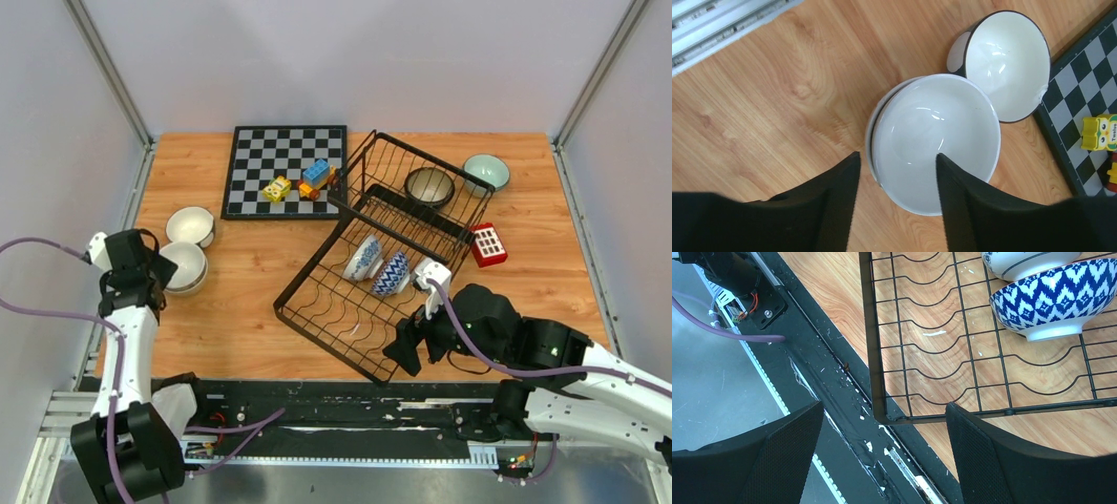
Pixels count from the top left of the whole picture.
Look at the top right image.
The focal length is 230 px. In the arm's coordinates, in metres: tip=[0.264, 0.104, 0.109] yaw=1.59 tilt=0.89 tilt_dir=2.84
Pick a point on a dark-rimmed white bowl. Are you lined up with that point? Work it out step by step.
Dark-rimmed white bowl: at (1008, 63)
Where the gripper would land, going straight down: (884, 150)
Offset right in the picture ≈ 0.162 m
Offset up in the picture ≈ 0.092 m
Picture right, in the arm's axes = (cos(yaw), sin(yaw)) = (cos(1.59), sin(1.59)) = (-0.019, 1.000)
Picture up, in the arm's axes = (-sin(yaw), cos(yaw)) = (-1.000, -0.019)
Move = offset right × picture right + offset up × picture up = 0.162 × (-0.019, 1.000) + 0.092 × (-1.000, -0.019) = (-0.095, 0.160) m
Goal = tip + move = (0.264, 0.104) + (-0.095, 0.160) = (0.169, 0.264) m
Length of the move = √((-0.095)² + 0.160²) = 0.186 m
Lined up (within 0.02 m)? 0.186 ≥ 0.02, so no
